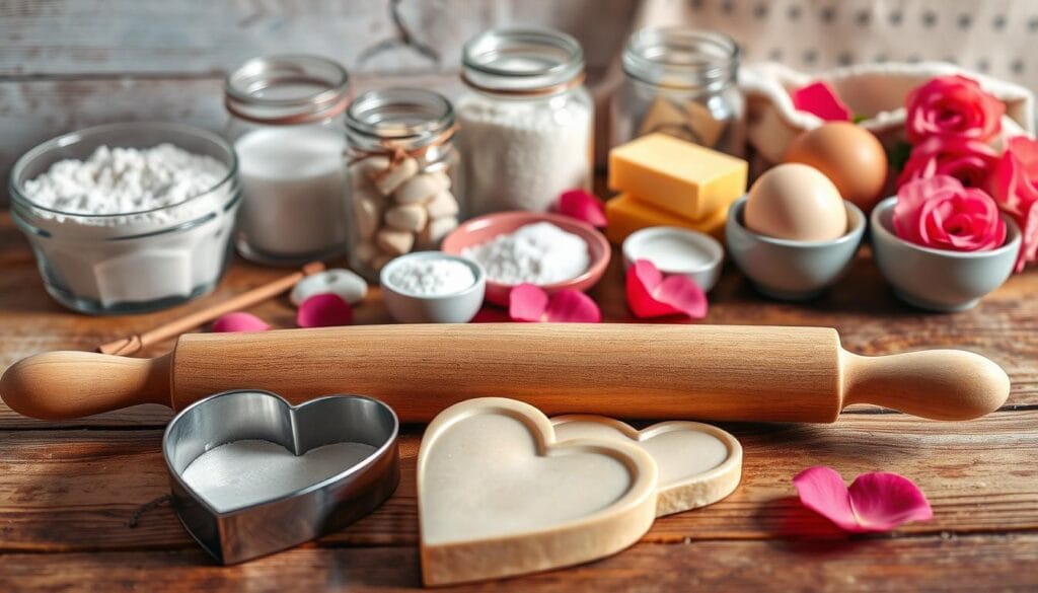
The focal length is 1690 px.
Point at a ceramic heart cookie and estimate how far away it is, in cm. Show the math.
Pixel: (523, 494)
Opposite edges: (420, 492), (654, 496)
Apparent size = √((654 − 420)² + (496 − 492)²) = 234 px
Real size ≈ 9.5 cm
Distance from the camera = focal length × real size ÷ apparent size = 1690 × 9.5 ÷ 234 = 68.6 cm
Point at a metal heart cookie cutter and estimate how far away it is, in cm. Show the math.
Pixel: (299, 439)
Opposite edges: (172, 488), (396, 450)
Apparent size = √((396 − 172)² + (488 − 450)²) = 227 px
Real size ≈ 9.4 cm
Distance from the camera = focal length × real size ÷ apparent size = 1690 × 9.4 ÷ 227 = 70.0 cm
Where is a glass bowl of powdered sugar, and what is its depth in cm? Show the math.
Pixel: (128, 214)
Opposite edges: (15, 222), (238, 204)
Apparent size = √((238 − 15)² + (222 − 204)²) = 224 px
Real size ≈ 11.2 cm
Distance from the camera = focal length × real size ÷ apparent size = 1690 × 11.2 ÷ 224 = 84.5 cm
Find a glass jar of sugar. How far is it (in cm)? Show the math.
Pixel: (291, 157)
Opposite edges: (287, 55), (293, 265)
Apparent size = √((293 − 287)² + (265 − 55)²) = 210 px
Real size ≈ 11.2 cm
Distance from the camera = focal length × real size ÷ apparent size = 1690 × 11.2 ÷ 210 = 90.1 cm
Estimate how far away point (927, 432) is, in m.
0.751
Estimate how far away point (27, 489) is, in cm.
72.3
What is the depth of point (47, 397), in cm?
73.7
